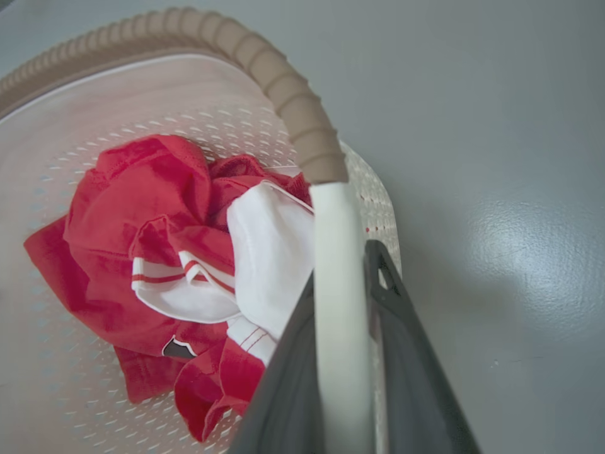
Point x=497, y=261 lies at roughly 16.6 cm from the camera.
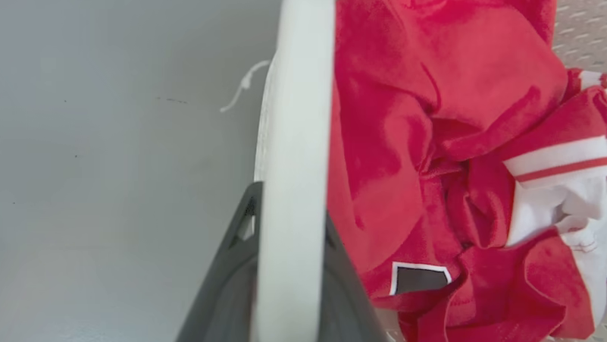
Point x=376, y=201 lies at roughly 13.7 cm from the camera.
